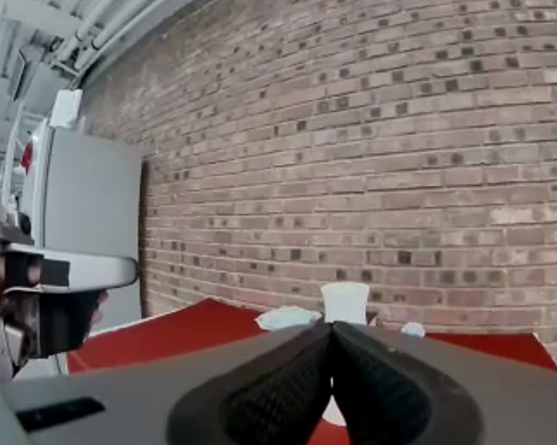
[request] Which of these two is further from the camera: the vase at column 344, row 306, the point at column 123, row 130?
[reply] The point at column 123, row 130.
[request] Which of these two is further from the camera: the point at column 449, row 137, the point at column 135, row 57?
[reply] The point at column 135, row 57.
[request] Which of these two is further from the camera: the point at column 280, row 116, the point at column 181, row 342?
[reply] The point at column 280, row 116.
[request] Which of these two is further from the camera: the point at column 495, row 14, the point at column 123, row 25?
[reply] The point at column 123, row 25.
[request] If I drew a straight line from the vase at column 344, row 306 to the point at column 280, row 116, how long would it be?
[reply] 79.1cm or so.
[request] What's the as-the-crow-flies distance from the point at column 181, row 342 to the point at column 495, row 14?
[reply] Somewhere around 142.1cm.
